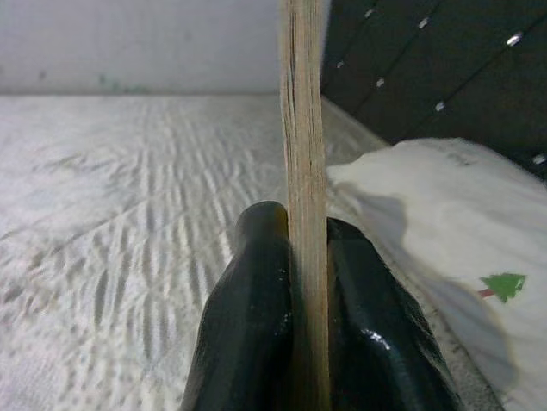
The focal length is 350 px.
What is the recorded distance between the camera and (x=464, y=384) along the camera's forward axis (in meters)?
0.475

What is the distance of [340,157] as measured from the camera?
1.024 m

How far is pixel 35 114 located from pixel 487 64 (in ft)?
4.122

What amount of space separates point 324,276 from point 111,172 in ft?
2.844

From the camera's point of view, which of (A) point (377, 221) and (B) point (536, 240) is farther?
(A) point (377, 221)

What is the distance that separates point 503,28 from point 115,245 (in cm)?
89.3

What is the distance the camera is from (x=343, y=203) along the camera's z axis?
812 millimetres

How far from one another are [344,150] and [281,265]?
1.036 meters

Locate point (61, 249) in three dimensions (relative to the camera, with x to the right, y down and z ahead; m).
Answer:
(-0.371, 0.077, 0.613)

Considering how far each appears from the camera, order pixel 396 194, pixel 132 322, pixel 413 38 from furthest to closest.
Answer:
pixel 413 38
pixel 396 194
pixel 132 322

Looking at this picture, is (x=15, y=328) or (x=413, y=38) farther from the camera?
(x=413, y=38)

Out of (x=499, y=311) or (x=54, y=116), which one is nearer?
(x=499, y=311)

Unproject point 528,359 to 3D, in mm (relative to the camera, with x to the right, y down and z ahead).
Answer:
(305, 185, 417)

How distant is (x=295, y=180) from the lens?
8.3 cm

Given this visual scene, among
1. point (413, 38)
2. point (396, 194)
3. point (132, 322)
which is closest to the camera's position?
point (132, 322)

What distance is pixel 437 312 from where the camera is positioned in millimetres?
563

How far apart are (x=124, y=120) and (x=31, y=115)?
0.905 feet

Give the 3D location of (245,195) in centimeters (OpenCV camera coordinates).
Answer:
(-6.7, -2.5, 81.0)

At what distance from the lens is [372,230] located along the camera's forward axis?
28.13 inches

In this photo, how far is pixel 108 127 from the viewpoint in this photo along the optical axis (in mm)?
1053

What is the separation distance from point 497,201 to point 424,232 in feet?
0.400

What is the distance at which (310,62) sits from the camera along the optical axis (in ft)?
0.285

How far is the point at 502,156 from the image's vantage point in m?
0.758
